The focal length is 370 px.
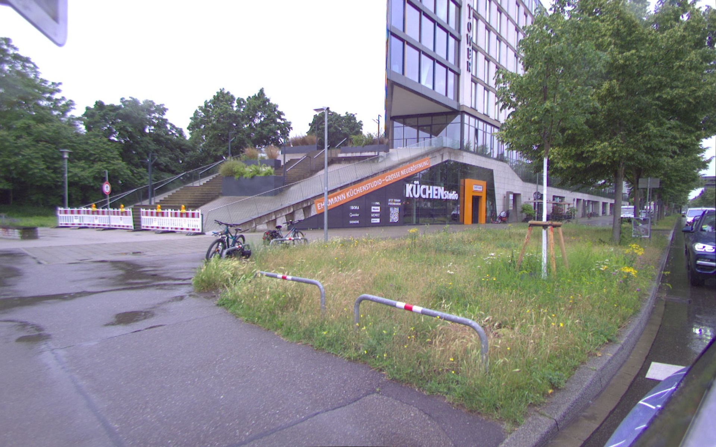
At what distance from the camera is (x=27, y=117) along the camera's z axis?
33.0 metres

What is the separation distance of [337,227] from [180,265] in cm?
1426

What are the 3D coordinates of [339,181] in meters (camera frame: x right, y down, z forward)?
(-0.88, -2.36, 23.80)

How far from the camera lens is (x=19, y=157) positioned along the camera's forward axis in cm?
3039

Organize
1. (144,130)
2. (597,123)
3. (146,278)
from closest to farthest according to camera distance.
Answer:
(146,278) < (597,123) < (144,130)

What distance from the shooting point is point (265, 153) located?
2950 cm

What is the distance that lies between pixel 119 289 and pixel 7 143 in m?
34.8

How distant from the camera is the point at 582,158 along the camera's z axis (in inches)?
550

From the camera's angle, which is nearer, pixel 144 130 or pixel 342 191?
pixel 342 191

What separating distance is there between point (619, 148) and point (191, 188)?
23.6 meters

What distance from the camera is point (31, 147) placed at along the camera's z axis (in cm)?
3148

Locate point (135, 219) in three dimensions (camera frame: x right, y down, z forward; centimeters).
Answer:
(-1201, 0, 2045)

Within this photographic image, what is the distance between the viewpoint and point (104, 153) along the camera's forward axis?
3491 cm

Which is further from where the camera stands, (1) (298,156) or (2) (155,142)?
(2) (155,142)

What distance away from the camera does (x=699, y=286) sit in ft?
25.9

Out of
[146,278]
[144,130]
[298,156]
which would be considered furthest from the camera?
[144,130]

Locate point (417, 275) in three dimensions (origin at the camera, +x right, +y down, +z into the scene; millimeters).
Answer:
(1157, 965, 6655)

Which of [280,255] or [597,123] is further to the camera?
[597,123]

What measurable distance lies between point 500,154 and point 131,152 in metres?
40.7

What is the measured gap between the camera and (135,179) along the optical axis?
36.9 m

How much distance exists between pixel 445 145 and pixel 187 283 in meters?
27.4

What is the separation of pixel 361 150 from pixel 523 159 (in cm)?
1534

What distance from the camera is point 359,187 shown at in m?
23.7
